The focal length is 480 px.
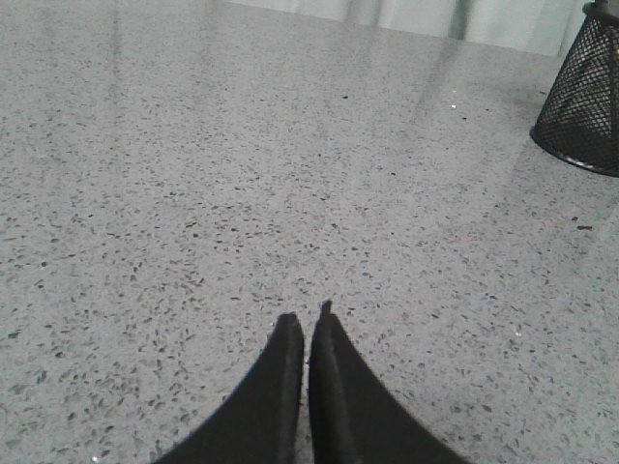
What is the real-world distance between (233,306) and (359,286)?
54 millimetres

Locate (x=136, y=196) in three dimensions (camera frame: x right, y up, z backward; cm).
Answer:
(-8.1, 0.8, -22.3)

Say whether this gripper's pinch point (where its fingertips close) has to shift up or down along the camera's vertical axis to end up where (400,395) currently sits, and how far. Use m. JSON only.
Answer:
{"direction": "down", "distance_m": 0.028}

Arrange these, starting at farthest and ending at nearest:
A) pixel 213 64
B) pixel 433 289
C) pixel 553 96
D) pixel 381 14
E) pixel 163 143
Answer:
pixel 381 14
pixel 213 64
pixel 553 96
pixel 163 143
pixel 433 289

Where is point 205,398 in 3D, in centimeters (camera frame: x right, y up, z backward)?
(-3.2, -5.7, -14.7)

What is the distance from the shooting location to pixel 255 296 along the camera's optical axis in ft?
0.606

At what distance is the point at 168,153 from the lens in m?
0.259

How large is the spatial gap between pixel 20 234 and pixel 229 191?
3.58 inches

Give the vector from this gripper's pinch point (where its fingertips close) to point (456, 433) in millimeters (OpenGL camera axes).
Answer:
(47, -37, -37)

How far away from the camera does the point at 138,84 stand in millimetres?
324

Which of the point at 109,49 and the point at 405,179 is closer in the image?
the point at 405,179

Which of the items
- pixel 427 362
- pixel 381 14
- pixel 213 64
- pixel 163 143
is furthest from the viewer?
pixel 381 14

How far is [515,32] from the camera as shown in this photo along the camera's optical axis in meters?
0.605

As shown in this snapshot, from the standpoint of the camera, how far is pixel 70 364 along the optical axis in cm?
14.8

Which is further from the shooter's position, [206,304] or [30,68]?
[30,68]

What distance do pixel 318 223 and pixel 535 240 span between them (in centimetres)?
11.8

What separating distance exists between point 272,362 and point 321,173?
19.1cm

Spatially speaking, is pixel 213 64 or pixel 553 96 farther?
pixel 213 64

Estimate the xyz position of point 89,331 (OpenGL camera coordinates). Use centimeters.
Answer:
(-7.3, -3.9, -15.9)

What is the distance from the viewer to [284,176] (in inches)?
10.29

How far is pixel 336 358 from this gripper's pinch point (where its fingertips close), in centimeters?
2.8

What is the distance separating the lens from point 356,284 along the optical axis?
0.201m

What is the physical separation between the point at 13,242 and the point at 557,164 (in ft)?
1.081

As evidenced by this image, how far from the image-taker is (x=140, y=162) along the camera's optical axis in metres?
0.246

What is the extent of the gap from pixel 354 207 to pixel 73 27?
0.295m

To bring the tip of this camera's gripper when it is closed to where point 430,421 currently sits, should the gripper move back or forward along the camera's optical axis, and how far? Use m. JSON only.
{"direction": "forward", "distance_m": 0.038}

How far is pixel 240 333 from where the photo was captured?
0.556 ft
